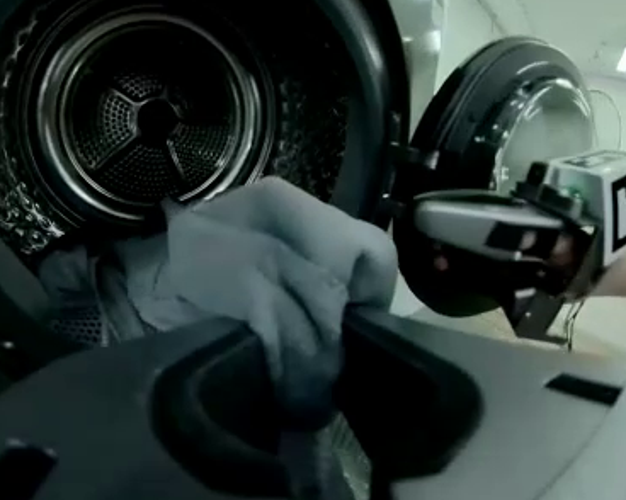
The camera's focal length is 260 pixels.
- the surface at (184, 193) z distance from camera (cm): 60.5
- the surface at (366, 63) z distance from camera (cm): 20.5
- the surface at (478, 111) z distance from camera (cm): 23.5
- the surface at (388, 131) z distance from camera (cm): 26.9
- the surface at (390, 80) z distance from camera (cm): 23.4
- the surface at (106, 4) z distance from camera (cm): 25.0
